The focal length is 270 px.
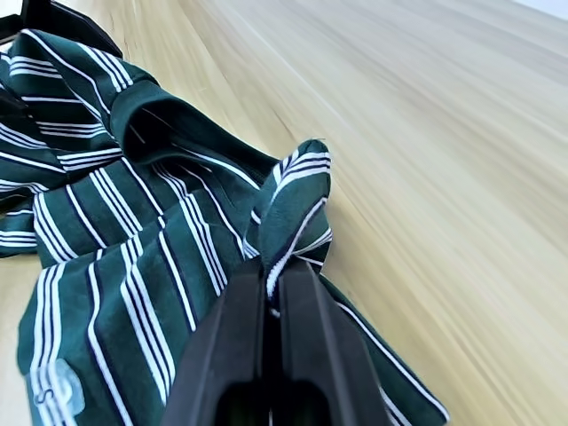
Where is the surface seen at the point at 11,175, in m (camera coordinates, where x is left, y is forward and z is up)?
(0.165, 0.161, 0.034)

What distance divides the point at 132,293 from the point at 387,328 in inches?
4.61

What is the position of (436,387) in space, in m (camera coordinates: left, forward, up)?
(-0.065, 0.115, -0.067)

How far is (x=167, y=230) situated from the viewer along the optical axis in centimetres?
13.7

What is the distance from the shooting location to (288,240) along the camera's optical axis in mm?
84

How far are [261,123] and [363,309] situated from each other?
0.179 metres

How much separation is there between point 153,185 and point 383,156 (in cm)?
16.7

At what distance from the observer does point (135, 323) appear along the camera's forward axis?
11.1cm

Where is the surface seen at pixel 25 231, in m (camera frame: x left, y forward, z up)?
(0.147, 0.153, 0.000)

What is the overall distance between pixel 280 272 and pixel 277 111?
0.698 feet

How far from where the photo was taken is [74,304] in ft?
0.385

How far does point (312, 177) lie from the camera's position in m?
0.096

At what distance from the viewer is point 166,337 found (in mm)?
110

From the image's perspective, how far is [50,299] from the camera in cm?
11.8

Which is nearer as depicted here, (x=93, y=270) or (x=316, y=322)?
(x=316, y=322)

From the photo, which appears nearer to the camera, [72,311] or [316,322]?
[316,322]

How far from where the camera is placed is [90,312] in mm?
114

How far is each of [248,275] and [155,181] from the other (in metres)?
0.121

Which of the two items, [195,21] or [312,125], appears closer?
[312,125]

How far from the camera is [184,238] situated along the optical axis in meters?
0.133

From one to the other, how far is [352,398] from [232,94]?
0.918ft

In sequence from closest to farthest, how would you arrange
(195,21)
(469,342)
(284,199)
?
(284,199)
(469,342)
(195,21)

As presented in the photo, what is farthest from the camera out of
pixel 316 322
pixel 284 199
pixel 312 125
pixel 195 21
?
pixel 195 21
